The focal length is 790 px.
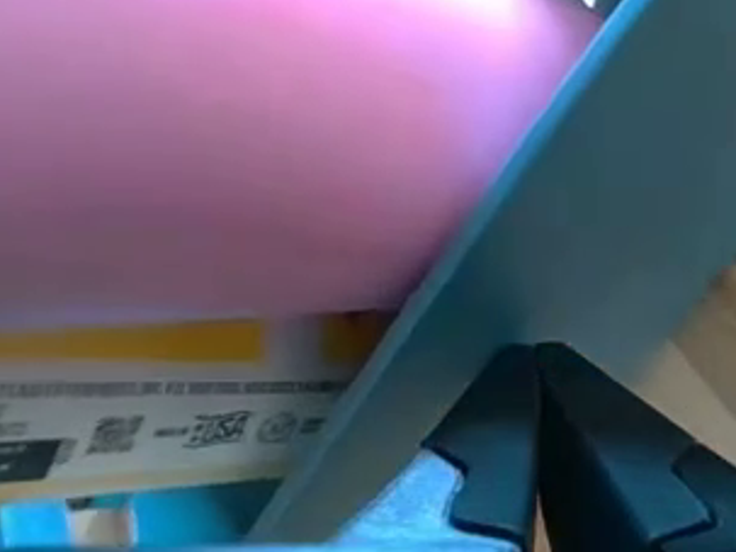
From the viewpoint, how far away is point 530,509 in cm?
6.4

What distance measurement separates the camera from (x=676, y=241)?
11.4 centimetres

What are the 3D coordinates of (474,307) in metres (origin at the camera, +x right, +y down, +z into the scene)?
(0.013, 0.004, 0.094)

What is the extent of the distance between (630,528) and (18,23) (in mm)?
64

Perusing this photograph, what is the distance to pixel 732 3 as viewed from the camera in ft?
0.271

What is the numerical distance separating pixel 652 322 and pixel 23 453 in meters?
0.094

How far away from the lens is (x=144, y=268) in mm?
82

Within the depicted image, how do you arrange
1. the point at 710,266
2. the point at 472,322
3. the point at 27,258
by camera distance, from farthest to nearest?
the point at 710,266, the point at 472,322, the point at 27,258

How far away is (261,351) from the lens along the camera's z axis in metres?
0.108

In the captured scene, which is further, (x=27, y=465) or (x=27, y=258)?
(x=27, y=465)

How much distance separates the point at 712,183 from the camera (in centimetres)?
10.9

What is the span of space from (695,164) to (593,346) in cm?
3.4

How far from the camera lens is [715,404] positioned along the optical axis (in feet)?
0.461

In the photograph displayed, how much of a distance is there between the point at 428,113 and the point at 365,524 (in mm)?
45

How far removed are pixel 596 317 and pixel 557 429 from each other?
0.035 meters

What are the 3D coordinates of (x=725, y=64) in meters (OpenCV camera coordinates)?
(0.043, -0.026, 0.090)

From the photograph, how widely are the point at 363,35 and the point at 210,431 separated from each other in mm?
57

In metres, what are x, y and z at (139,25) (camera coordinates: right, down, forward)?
(-0.020, -0.022, 0.071)

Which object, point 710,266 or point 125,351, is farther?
point 710,266

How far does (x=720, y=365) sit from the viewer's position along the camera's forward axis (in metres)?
0.140

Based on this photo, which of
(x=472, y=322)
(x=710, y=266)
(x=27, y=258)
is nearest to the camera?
(x=27, y=258)

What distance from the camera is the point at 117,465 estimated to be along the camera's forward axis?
0.343ft
